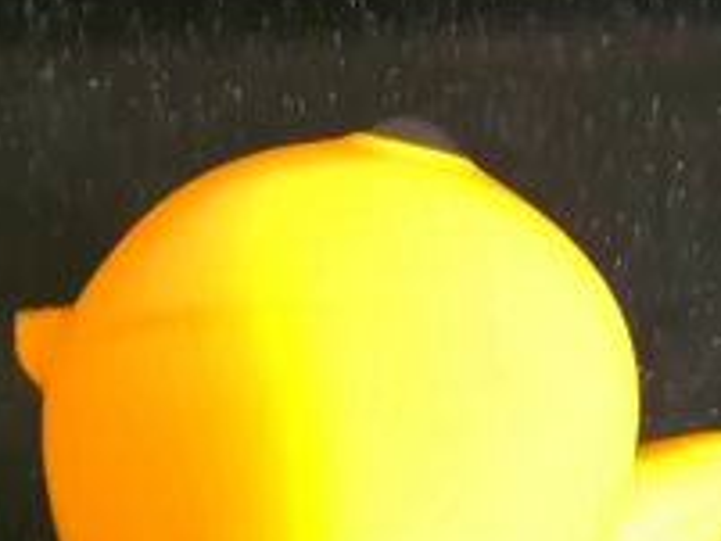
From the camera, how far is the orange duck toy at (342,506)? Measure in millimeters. I'd estimate 72 millimeters.
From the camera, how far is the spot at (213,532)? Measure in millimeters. I'd estimate 73 millimeters.
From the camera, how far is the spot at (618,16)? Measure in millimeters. I'd estimate 247 millimeters.
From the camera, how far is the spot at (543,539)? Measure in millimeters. I'd estimate 76 millimeters.
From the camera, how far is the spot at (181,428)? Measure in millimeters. I'd estimate 76 millimeters.
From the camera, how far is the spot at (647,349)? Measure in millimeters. I'd estimate 221 millimeters.
